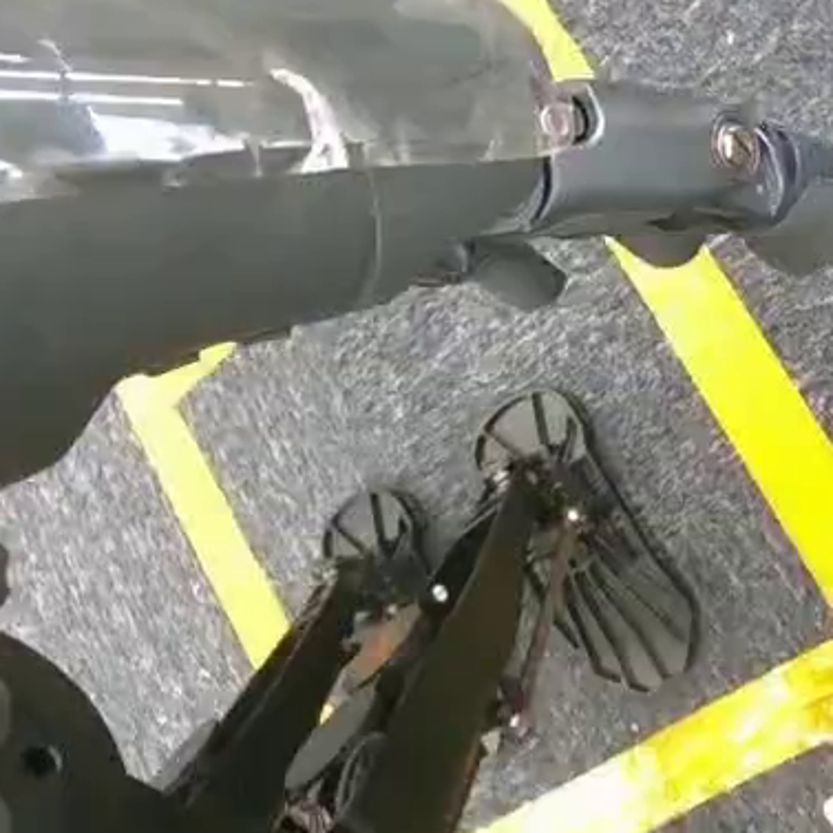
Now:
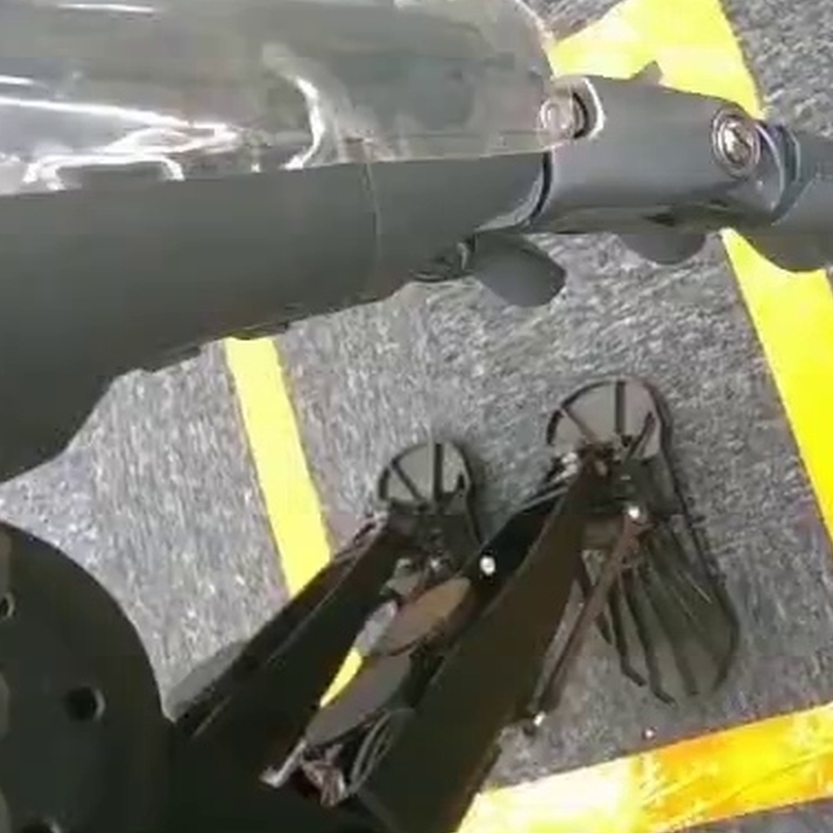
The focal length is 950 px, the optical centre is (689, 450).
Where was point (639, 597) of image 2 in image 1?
[597, 597]
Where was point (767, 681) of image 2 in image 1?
[735, 649]
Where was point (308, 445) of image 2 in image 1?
[246, 525]
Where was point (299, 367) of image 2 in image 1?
[221, 450]
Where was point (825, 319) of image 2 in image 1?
[717, 292]
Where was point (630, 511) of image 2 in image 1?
[569, 515]
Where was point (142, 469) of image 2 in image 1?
[84, 587]
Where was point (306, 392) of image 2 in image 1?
[233, 473]
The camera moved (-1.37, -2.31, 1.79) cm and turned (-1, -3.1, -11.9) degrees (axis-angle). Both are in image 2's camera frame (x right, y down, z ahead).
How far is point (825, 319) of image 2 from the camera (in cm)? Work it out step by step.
Match in image 1: (717, 292)
Lens distortion: small
With the camera's turn undone = (717, 292) rotated by (1, 3.1, 11.9) degrees = (802, 289)
Shift in y = 289 - 319 = -30 px
Pixels from centre = 289 - 450 = -161 px
Depth = (focal length * move down - pixels from centre * move ahead) / shift = (950 * (-2.31) - (-161) * 1.79) / (-30) = (-2194.5 - (-288.19)) / (-30) = -1906.31 / (-30) = 63.5 cm
